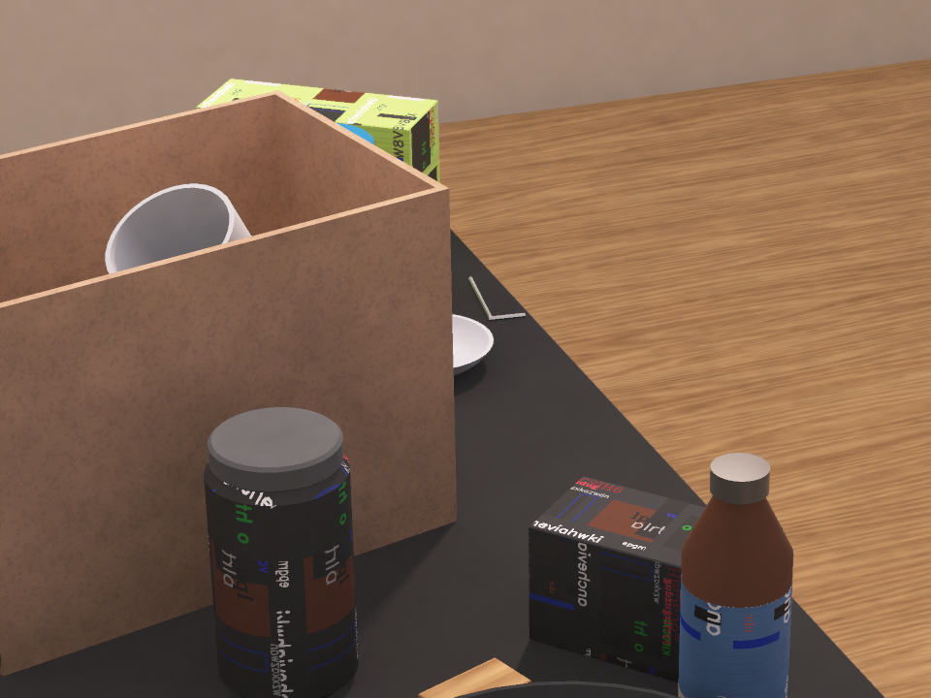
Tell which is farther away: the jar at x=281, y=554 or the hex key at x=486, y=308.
the hex key
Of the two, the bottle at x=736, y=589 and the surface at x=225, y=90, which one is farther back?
the surface at x=225, y=90
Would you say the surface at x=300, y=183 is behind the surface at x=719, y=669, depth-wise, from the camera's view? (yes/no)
yes
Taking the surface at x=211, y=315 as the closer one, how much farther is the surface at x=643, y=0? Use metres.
2.80 meters
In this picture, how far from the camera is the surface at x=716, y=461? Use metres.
1.27 meters
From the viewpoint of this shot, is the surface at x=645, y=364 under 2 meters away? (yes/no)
no
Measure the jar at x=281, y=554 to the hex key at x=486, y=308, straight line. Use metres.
0.52 meters
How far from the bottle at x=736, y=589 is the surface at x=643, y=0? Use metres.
3.01 meters
